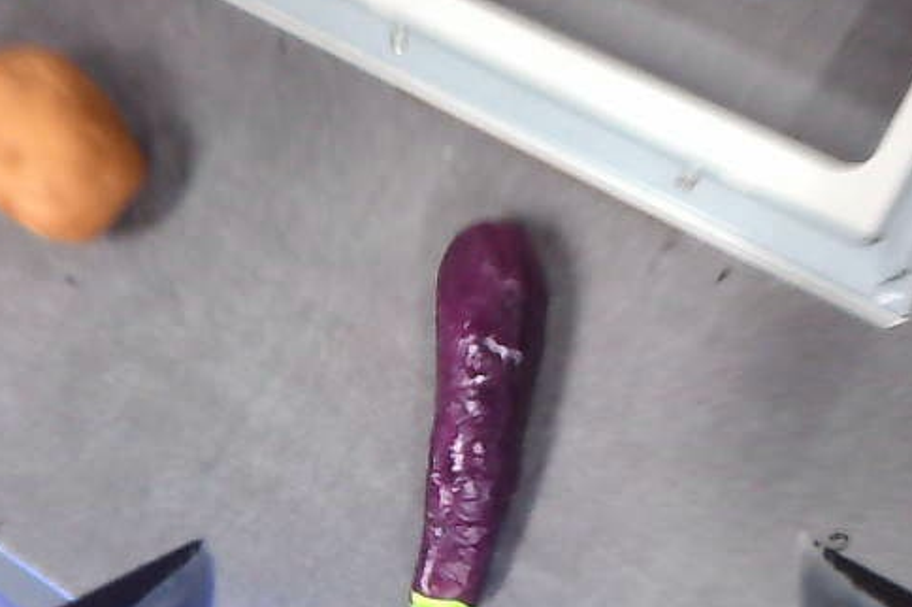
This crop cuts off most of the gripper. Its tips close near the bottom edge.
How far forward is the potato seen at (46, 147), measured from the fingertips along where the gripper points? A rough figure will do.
24 cm
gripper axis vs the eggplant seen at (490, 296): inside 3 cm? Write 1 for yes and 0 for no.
1
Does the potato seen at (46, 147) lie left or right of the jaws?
left
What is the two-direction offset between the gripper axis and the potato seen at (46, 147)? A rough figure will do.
left: 18 cm, up: 4 cm
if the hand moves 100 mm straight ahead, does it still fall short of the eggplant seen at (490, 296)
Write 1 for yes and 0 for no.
1
